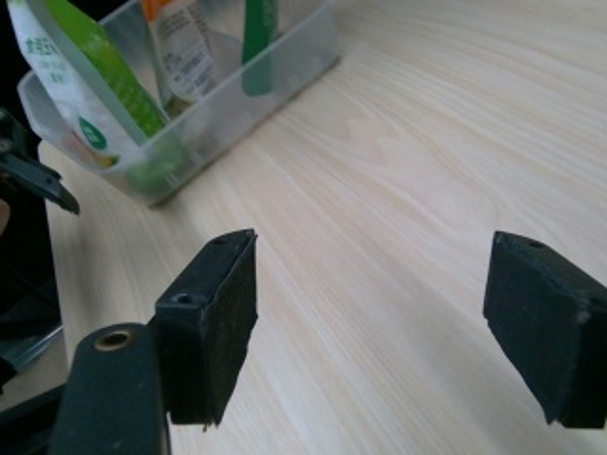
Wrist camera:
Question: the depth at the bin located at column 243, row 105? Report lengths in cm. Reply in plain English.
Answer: I'd say 32.3 cm.

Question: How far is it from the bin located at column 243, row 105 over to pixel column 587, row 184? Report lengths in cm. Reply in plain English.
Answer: About 23.8 cm, straight-line.

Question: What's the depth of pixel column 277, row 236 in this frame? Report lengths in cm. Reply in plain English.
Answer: 26.5 cm from the camera.

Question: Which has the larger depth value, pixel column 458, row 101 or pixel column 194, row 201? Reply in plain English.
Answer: It would be pixel column 194, row 201.

